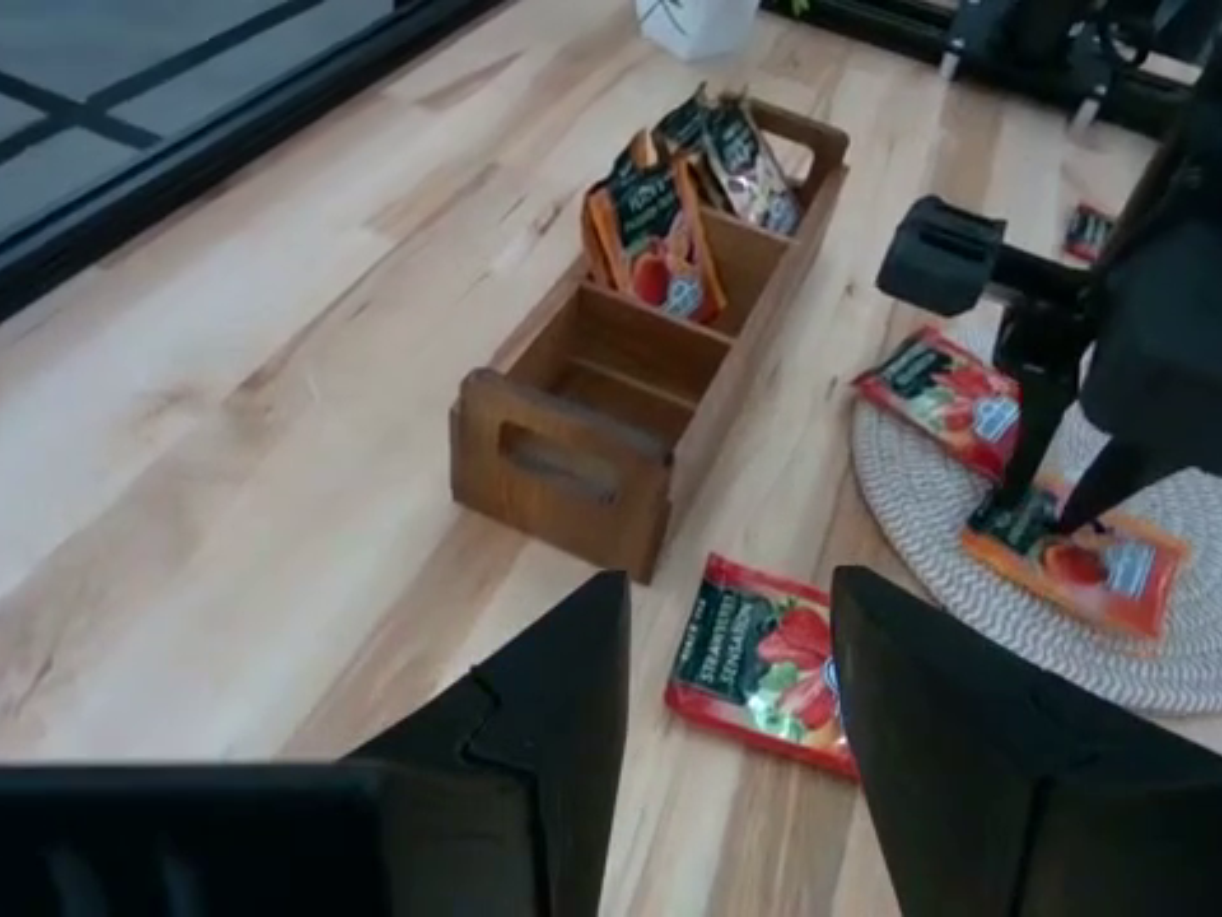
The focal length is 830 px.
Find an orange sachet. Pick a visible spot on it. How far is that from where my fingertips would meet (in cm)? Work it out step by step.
Where the fingertips would meet: at (738, 614), depth ≈ 11.0 cm
Orange sachet: at (1101, 571), depth ≈ 30.7 cm
Forward = object depth − fingertip depth = 30.7 − 11.0 = 19.7 cm
Right of the fingertips ≈ 15.4 cm
Down from the fingertips ≈ 1.9 cm
Distance = √(forward² + right² + down²) = √(19.7² + 15.4² + 1.9²) = 25.1 cm
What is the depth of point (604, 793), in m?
0.085
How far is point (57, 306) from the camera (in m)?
0.328
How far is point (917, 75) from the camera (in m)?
0.619
